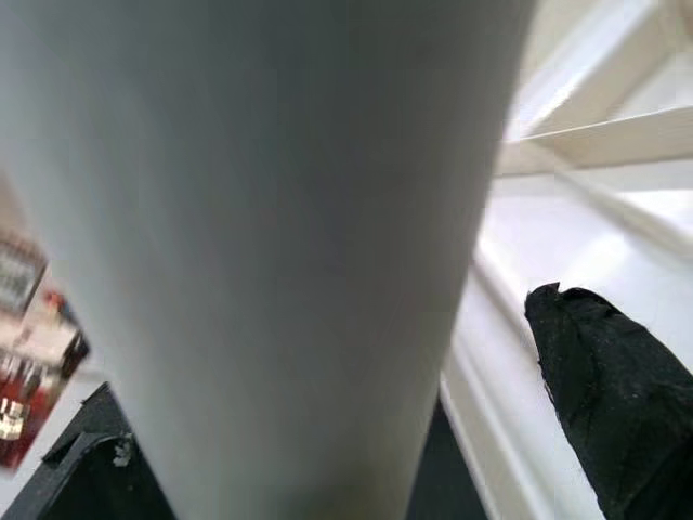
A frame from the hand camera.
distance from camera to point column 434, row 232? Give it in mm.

About 53 millimetres

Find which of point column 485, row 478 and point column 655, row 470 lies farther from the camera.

Point column 485, row 478

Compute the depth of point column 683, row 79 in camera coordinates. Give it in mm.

About 201 millimetres

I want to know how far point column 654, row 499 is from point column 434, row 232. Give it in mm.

About 47 millimetres

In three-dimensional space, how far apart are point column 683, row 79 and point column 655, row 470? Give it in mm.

About 212 millimetres

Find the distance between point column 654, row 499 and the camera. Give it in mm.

About 59 millimetres

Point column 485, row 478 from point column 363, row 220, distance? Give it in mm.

About 177 millimetres

